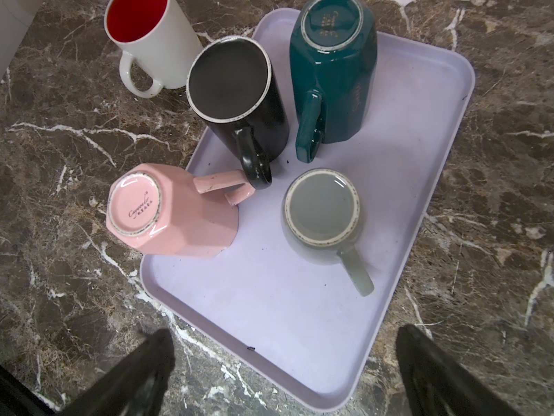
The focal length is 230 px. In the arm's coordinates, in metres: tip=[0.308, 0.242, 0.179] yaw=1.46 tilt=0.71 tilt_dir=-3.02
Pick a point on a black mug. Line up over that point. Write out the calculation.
Black mug: at (232, 91)
Where the gripper would land: (314, 289)
Error right in the picture ≈ -0.057 m
Error up in the picture ≈ 0.162 m
Picture right, in the arm's axes = (cos(yaw), sin(yaw)) = (cos(1.46), sin(1.46)) = (0.111, 0.994)
Picture up, in the arm's axes = (-sin(yaw), cos(yaw)) = (-0.994, 0.111)
Move = error right * picture right + error up * picture up = -0.057 * (0.111, 0.994) + 0.162 * (-0.994, 0.111) = (-0.167, -0.039) m
Goal = tip + move = (0.308, 0.242) + (-0.167, -0.039) = (0.141, 0.203) m
Length of the move = sqrt((-0.167)^2 + (-0.039)^2) = 0.171 m
Lined up before moving (within 0.02 m)? 0.171 >= 0.02, so no
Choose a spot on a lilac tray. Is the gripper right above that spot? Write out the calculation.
Lilac tray: at (276, 304)
Where the gripper would land: (314, 289)
Error right in the picture ≈ -0.043 m
Error up in the picture ≈ -0.015 m
Picture right, in the arm's axes = (cos(yaw), sin(yaw)) = (cos(1.46), sin(1.46)) = (0.111, 0.994)
Picture up, in the arm's axes = (-sin(yaw), cos(yaw)) = (-0.994, 0.111)
Move = error right * picture right + error up * picture up = -0.043 * (0.111, 0.994) + (-0.015) * (-0.994, 0.111) = (0.010, -0.044) m
Goal = tip + move = (0.308, 0.242) + (0.010, -0.044) = (0.318, 0.198) m
Length of the move = sqrt(0.010^2 + (-0.044)^2) = 0.045 m
Lined up (within 0.02 m)? 0.045 >= 0.02, so no
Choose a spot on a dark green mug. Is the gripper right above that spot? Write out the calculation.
Dark green mug: at (333, 35)
Where the gripper would land: (314, 289)
Error right in the picture ≈ 0.029 m
Error up in the picture ≈ 0.181 m
Picture right, in the arm's axes = (cos(yaw), sin(yaw)) = (cos(1.46), sin(1.46)) = (0.111, 0.994)
Picture up, in the arm's axes = (-sin(yaw), cos(yaw)) = (-0.994, 0.111)
Move = error right * picture right + error up * picture up = 0.029 * (0.111, 0.994) + 0.181 * (-0.994, 0.111) = (-0.177, 0.049) m
Goal = tip + move = (0.308, 0.242) + (-0.177, 0.049) = (0.131, 0.291) m
Length of the move = sqrt((-0.177)^2 + 0.049^2) = 0.184 m
Lined up (within 0.02 m)? 0.184 >= 0.02, so no
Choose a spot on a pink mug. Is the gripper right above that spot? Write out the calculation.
Pink mug: at (167, 215)
Where the gripper would land: (314, 289)
Error right in the picture ≈ -0.100 m
Error up in the picture ≈ 0.060 m
Picture right, in the arm's axes = (cos(yaw), sin(yaw)) = (cos(1.46), sin(1.46)) = (0.111, 0.994)
Picture up, in the arm's axes = (-sin(yaw), cos(yaw)) = (-0.994, 0.111)
Move = error right * picture right + error up * picture up = -0.100 * (0.111, 0.994) + 0.060 * (-0.994, 0.111) = (-0.071, -0.093) m
Goal = tip + move = (0.308, 0.242) + (-0.071, -0.093) = (0.237, 0.149) m
Length of the move = sqrt((-0.071)^2 + (-0.093)^2) = 0.117 m
Lined up (within 0.02 m)? 0.117 >= 0.02, so no
